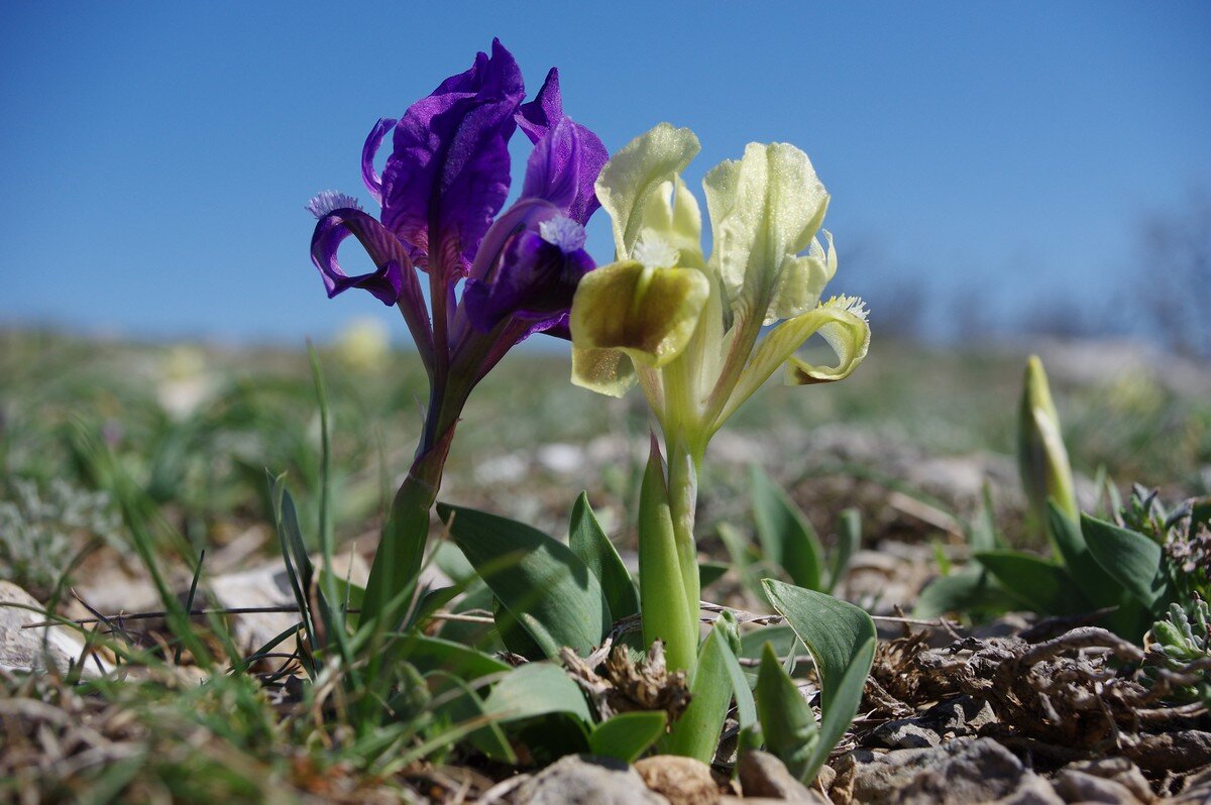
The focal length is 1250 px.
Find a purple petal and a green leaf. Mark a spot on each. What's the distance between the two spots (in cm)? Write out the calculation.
Purple petal: pixel (453, 161), depth ≈ 24.2 cm
Green leaf: pixel (831, 656), depth ≈ 24.5 cm
Difference across the image ≈ 12.2 cm
Depth difference = 24.5 − 24.2 = 0.3 cm
Straight-line distance = √(difference across the image² + depth difference²) = √(12.2² + 0.3²) = 12.2 cm
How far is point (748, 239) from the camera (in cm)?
24.1
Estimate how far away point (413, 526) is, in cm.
23.5
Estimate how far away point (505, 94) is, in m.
0.25
